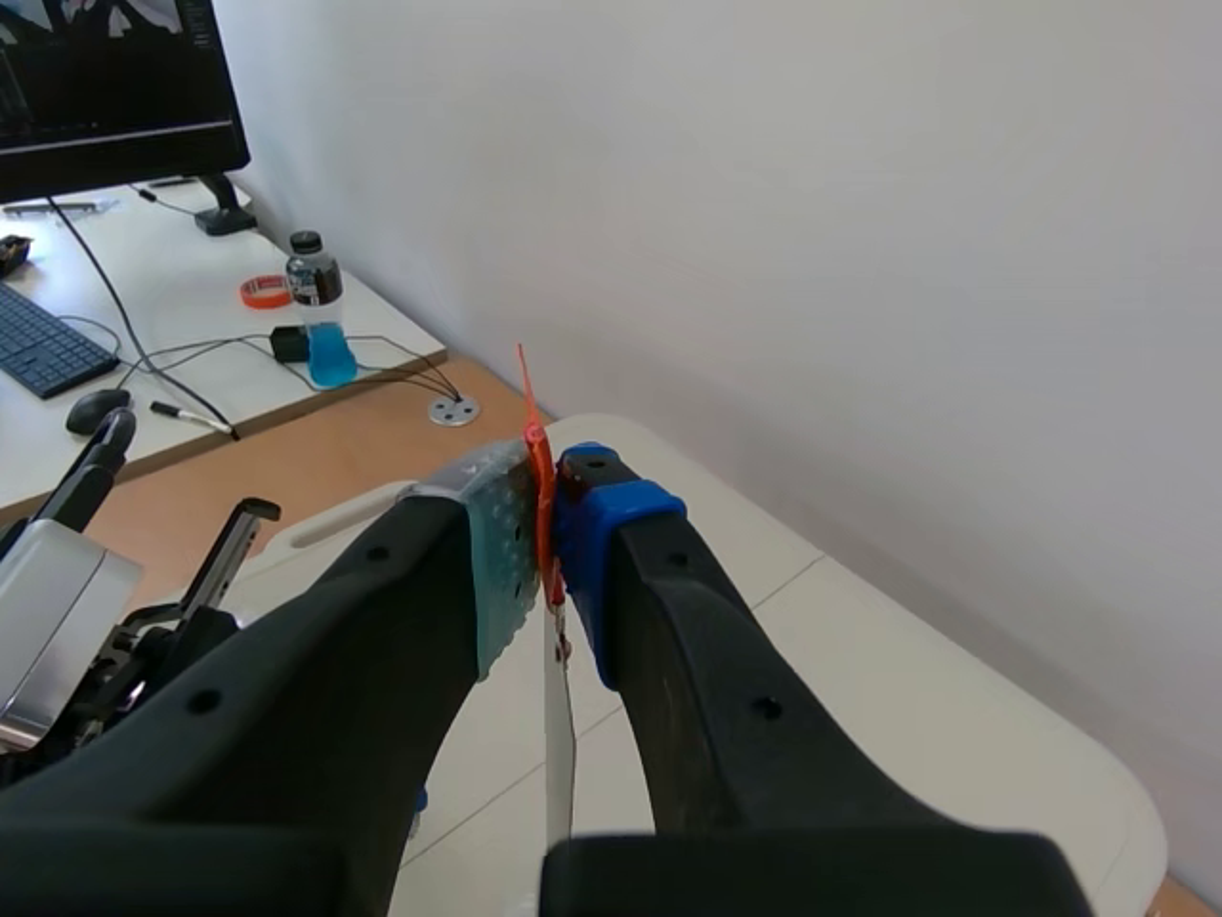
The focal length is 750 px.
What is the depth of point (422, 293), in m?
1.237
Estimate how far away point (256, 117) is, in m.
1.482
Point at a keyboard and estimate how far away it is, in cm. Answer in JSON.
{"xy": [48, 354], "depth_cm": 109.3}
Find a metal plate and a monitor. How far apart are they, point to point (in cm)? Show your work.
Metal plate: at (447, 411), depth ≈ 107.7 cm
Monitor: at (117, 90), depth ≈ 115.4 cm
Offset in the image plane ≈ 74.2 cm
Depth offset = 115.4 - 107.7 = 7.7 cm
Straight-line distance = √(offset in the image plane² + depth offset²) = √(74.2² + 7.7²) = 74.6 cm
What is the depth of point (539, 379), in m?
1.074
